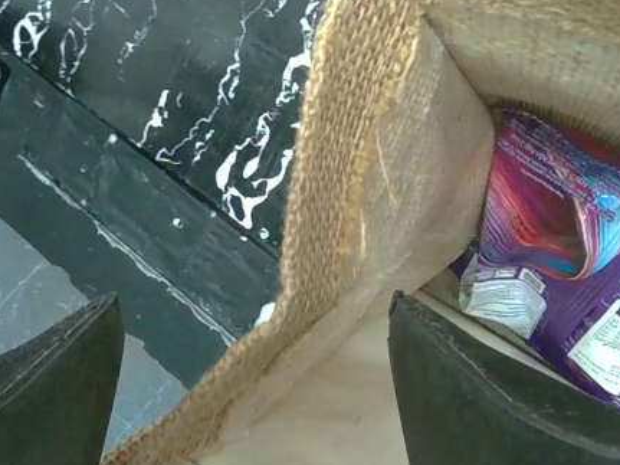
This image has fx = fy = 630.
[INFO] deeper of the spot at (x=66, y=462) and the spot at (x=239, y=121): The spot at (x=239, y=121)
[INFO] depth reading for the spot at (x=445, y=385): 0.105 m
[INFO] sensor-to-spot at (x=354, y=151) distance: 0.127 m
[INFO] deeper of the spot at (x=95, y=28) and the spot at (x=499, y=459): The spot at (x=95, y=28)
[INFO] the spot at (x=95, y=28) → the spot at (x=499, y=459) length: 0.424 m
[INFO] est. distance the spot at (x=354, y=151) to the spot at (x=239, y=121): 0.278 m
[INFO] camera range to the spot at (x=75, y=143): 0.447 m
